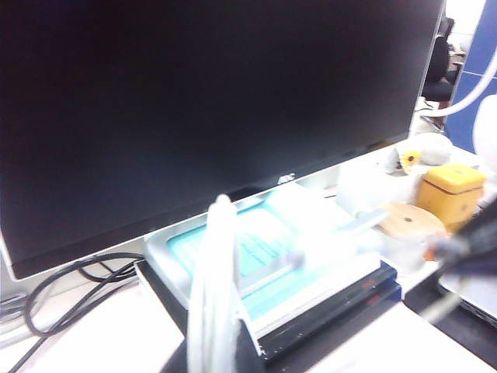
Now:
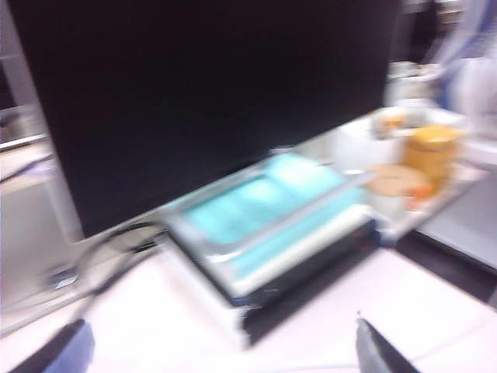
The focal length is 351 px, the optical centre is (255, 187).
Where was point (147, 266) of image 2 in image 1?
[119, 299]
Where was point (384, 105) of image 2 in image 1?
[400, 138]
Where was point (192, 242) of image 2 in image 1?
[174, 279]
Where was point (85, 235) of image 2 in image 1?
[32, 271]
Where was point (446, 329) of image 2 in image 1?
out of view
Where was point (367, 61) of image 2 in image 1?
[388, 88]
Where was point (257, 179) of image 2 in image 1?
[255, 209]
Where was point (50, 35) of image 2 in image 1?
out of view
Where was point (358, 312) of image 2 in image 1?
out of view
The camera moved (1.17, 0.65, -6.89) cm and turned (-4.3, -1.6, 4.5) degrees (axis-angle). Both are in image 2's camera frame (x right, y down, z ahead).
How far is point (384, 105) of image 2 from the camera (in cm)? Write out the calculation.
Match in image 1: (400, 138)
Lens distortion: small
With the camera's turn undone = (400, 138) rotated by (4.3, 1.6, -4.5) degrees = (408, 98)
Disparity in x = 408 - 384 = 24 px
Pixels from centre = 408 - 255 = 153 px
Depth = (focal length * move right - pixels from centre * move ahead) / disparity = (351 * 1.17 - 153 * (-6.89)) / 24 = (410.67 - (-1054.17)) / 24 = 1464.84 / 24 = 61.0 cm
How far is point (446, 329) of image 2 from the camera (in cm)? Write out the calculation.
Match in image 1: out of view, so can't triangulate
Depth by eye ≈ 44.6 cm
